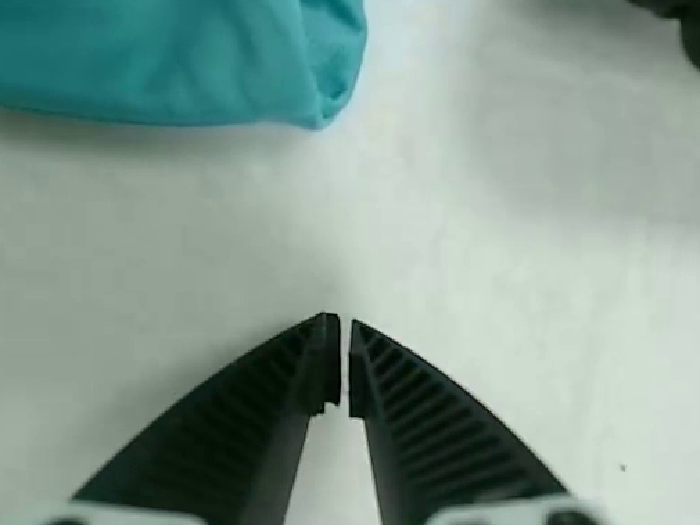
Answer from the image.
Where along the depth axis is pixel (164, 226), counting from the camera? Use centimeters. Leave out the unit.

12.3

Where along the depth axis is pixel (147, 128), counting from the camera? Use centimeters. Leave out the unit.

12.1

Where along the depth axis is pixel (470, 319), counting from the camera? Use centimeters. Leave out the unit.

12.9

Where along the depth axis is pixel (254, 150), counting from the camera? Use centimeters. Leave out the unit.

12.2

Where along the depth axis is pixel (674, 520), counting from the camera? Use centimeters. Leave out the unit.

13.6

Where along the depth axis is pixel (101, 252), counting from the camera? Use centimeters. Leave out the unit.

12.2

